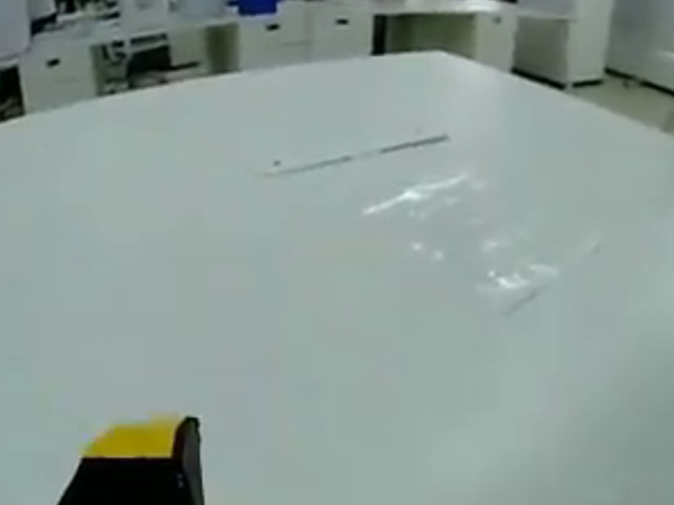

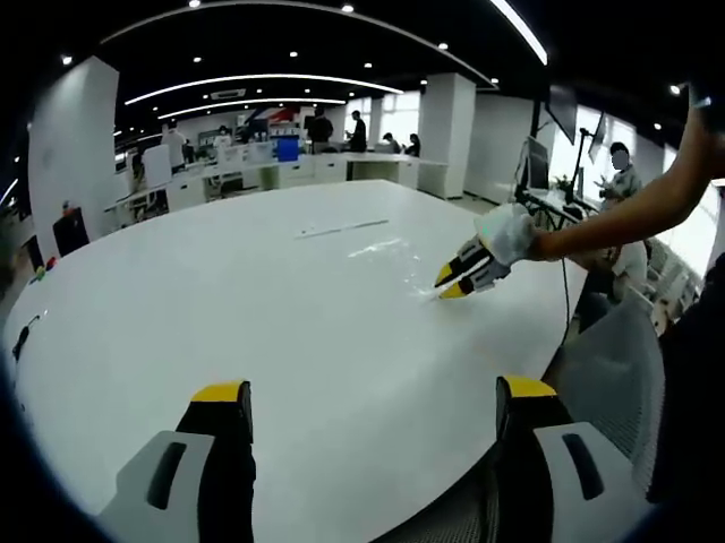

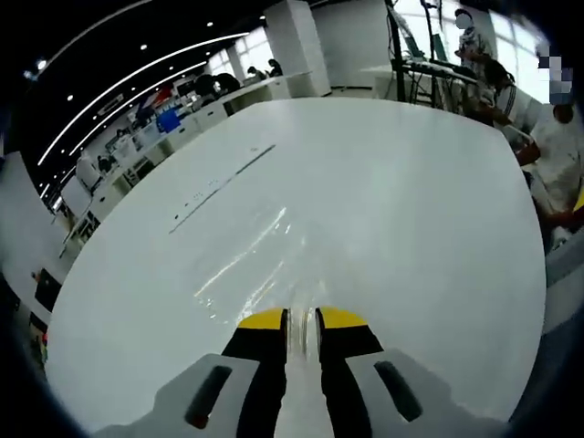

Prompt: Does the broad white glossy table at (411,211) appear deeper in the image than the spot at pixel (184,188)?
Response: no

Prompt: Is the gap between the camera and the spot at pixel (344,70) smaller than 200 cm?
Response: no

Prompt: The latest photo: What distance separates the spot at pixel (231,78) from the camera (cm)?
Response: Somewhere near 344.6 cm.

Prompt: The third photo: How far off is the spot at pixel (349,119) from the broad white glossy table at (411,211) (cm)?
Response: They're about 36.0 cm apart.

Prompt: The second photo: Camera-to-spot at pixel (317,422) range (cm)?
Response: Approximately 21.4 cm.

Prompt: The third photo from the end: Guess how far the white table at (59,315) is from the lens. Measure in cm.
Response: Roughly 39.3 cm.

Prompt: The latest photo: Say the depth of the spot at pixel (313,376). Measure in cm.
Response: Looks like 12.4 cm.

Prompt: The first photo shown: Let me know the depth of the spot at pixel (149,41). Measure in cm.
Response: It's about 392.6 cm away.

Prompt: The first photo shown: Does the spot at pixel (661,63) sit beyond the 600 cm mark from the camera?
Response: no

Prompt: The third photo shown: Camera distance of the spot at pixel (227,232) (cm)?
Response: Close to 27.0 cm.

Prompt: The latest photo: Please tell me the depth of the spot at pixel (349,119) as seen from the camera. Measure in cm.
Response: Somewhere near 46.1 cm.

